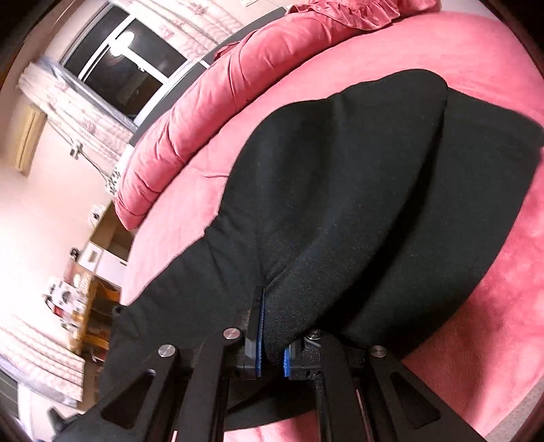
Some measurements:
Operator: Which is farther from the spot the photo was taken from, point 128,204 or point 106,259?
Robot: Point 106,259
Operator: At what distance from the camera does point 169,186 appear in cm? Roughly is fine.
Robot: 73cm
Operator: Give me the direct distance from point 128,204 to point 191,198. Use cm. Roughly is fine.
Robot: 47cm
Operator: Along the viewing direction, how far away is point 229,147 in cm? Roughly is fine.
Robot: 45cm
